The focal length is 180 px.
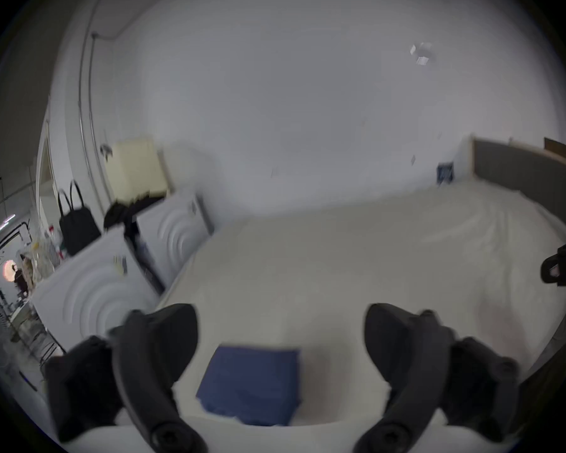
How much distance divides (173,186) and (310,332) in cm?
147.9

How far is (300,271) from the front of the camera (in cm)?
64.9

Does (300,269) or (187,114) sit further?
(187,114)

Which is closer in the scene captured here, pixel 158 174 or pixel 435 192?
pixel 435 192

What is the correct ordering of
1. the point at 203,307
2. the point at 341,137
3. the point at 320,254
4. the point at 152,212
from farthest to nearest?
the point at 341,137
the point at 152,212
the point at 320,254
the point at 203,307

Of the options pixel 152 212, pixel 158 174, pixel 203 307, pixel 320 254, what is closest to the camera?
pixel 203 307

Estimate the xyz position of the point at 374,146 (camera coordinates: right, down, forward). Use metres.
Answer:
(0.607, -0.525, 1.002)

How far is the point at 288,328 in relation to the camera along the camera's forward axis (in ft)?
1.409

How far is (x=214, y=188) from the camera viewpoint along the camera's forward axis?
1.266 meters

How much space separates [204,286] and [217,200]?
77.7cm

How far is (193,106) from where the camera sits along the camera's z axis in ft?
3.376

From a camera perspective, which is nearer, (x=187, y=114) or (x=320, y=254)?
(x=320, y=254)

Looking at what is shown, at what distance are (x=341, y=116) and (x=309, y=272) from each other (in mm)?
964

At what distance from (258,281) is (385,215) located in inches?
28.19

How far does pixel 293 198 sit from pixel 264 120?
0.568 m

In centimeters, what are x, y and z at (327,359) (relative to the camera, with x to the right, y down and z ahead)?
(9.9, 29.5, 31.8)

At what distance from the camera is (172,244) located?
965 millimetres

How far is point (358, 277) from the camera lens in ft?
1.726

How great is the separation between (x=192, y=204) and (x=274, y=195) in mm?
634

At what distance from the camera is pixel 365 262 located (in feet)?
1.891

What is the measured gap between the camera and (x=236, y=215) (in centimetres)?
132.6

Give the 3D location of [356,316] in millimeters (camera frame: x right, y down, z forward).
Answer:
(189, 233, 398)

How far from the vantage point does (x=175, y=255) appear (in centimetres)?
97.4
